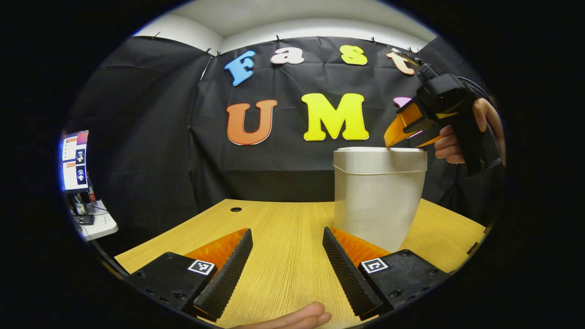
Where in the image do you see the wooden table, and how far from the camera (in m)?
[281,230], 0.414 m

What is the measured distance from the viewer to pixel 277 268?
0.24m

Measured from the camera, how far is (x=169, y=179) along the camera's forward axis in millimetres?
590

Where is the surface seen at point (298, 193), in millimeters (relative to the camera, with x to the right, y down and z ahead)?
(29, 164, 719)

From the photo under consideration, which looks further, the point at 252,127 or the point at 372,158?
the point at 252,127

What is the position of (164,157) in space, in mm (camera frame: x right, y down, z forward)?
(-666, -47, 563)

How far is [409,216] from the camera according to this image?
22.3cm

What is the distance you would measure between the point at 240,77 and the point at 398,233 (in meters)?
1.09

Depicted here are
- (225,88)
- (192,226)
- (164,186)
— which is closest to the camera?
(192,226)

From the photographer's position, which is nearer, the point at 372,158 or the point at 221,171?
the point at 372,158

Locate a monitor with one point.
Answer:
(75, 160)

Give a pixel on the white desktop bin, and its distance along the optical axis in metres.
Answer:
[377,202], 0.228 metres

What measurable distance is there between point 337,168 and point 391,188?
136mm

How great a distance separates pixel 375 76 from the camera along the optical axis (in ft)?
2.23

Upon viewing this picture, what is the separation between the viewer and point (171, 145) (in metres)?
0.60

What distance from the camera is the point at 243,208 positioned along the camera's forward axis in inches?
23.77

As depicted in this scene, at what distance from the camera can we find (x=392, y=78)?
0.65 metres

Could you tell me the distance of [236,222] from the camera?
0.46 metres

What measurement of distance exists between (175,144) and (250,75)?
0.64 meters

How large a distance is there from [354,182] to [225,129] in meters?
0.74
